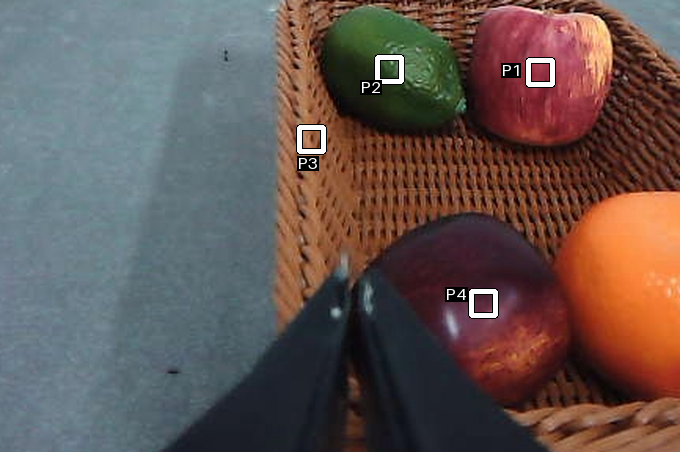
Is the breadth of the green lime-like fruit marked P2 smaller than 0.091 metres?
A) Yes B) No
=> A
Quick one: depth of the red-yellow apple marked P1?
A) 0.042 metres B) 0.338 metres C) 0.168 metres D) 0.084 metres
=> B
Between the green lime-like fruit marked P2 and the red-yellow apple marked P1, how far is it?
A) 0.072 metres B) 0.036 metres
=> A
